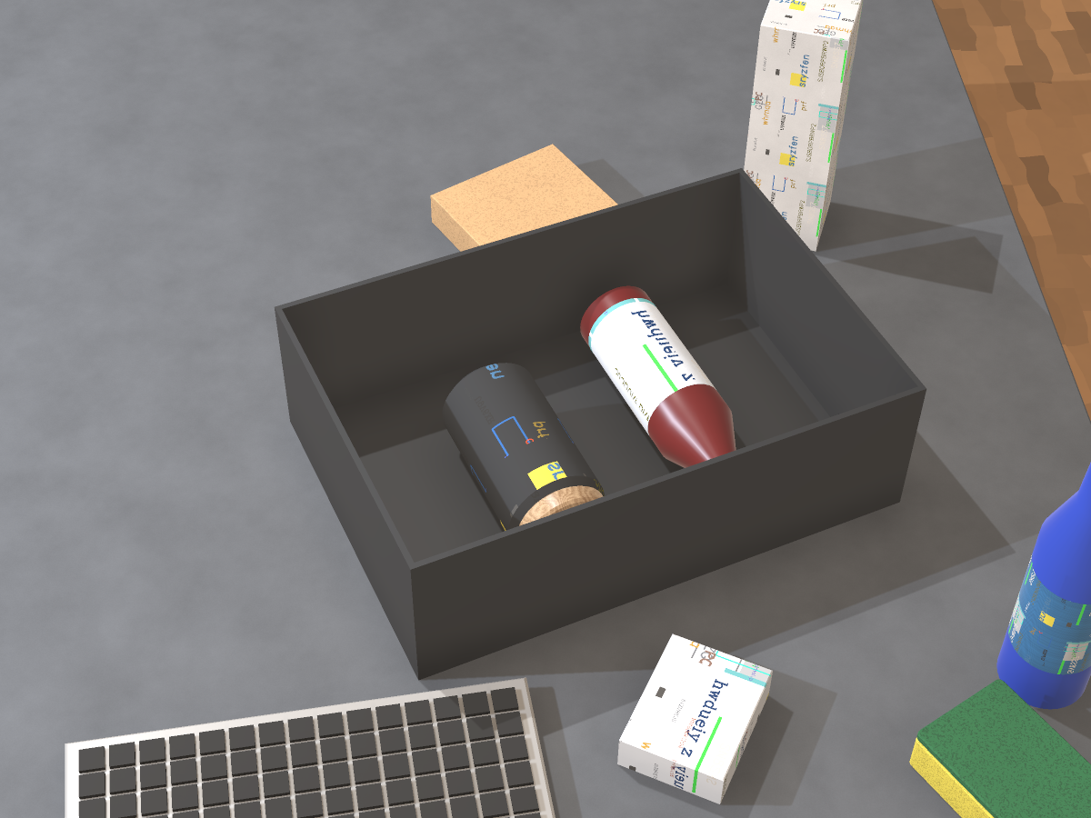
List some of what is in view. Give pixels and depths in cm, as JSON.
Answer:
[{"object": "bottle", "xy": [658, 377], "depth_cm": 132.0}, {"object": "jar", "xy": [516, 445], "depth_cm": 125.3}]

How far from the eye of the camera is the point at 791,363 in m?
1.407

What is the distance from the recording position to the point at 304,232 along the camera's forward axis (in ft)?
4.977

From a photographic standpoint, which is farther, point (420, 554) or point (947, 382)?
point (947, 382)

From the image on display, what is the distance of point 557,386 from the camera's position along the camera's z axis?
1392 mm

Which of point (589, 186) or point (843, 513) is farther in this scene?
point (589, 186)

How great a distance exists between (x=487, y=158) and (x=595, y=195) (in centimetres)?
13.0

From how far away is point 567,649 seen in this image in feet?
4.022

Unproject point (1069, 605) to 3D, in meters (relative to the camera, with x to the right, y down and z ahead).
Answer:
(0.325, 0.122, 1.117)

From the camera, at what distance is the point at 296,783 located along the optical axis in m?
1.133

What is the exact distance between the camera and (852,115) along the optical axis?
1.633 metres

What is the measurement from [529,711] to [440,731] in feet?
0.197

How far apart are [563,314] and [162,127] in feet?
1.464

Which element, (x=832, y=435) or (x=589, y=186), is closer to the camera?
(x=832, y=435)

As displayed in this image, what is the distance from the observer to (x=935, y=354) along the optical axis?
1424 mm

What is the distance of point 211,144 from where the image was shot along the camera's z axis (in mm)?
1596

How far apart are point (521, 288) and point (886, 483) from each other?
311 mm

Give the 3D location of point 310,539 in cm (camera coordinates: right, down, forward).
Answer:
(-16.8, 9.4, 129.0)
